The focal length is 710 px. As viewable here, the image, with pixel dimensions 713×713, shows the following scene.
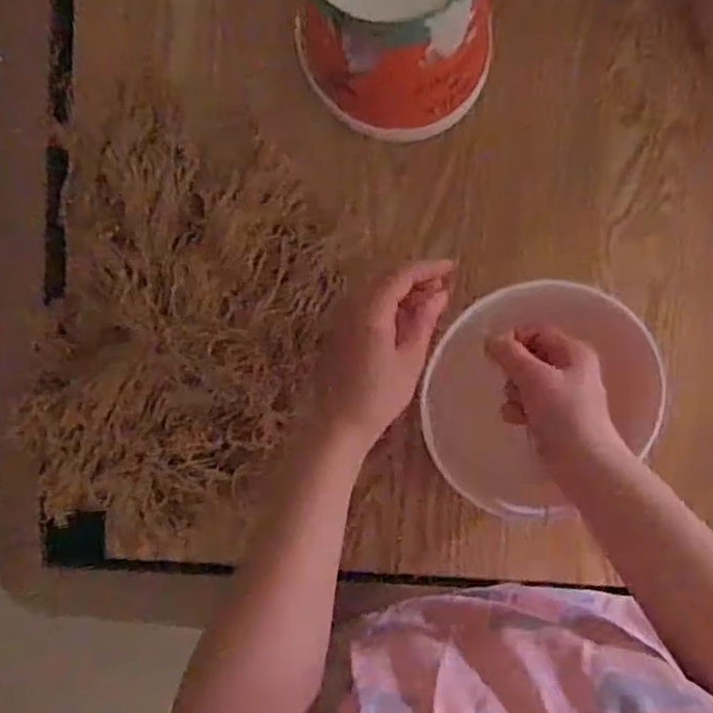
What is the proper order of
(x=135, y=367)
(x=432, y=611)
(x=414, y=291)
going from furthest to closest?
(x=135, y=367), (x=432, y=611), (x=414, y=291)

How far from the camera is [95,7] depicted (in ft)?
2.15

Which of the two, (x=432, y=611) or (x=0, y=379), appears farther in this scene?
(x=0, y=379)

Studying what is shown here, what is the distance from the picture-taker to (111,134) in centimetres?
63.3

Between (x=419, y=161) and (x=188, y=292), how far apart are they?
233 mm

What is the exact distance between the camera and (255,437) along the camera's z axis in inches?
23.43

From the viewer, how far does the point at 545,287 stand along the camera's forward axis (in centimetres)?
48.5

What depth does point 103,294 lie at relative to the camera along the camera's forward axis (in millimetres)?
587

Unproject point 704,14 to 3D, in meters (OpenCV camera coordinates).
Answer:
(0.286, -0.277, 0.613)

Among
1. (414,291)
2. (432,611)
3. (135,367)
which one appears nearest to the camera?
(414,291)

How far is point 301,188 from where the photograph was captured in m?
0.61

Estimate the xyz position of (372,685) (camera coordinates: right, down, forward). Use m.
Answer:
(0.009, 0.185, 0.377)

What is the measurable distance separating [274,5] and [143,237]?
0.23 metres

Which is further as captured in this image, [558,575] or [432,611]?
[558,575]

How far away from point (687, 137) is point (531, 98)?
0.14 metres

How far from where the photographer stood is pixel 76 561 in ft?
2.10

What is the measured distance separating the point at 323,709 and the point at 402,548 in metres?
0.24

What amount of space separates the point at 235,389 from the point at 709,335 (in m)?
0.42

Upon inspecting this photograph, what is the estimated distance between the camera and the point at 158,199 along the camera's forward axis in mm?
608

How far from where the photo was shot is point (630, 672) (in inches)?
13.73

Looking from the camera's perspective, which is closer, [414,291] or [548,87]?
[414,291]

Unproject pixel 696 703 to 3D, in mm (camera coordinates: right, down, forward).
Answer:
(166, 168, 318)

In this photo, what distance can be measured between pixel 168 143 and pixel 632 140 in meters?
0.39
